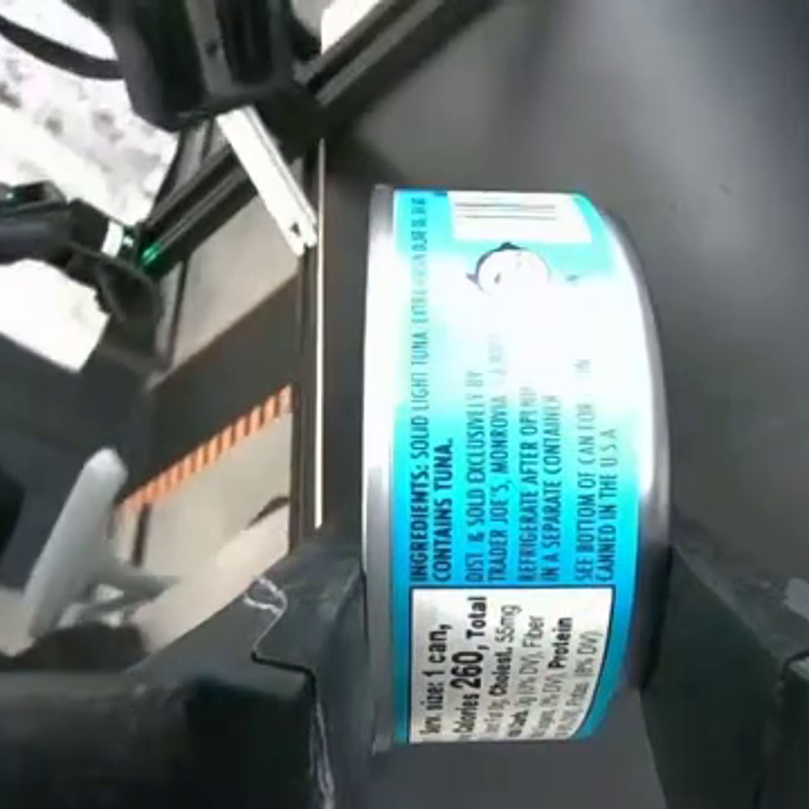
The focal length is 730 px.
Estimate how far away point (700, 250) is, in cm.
29.3
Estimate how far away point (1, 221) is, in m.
0.557
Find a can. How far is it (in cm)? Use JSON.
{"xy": [515, 403], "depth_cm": 8.1}
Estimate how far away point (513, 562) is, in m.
0.080
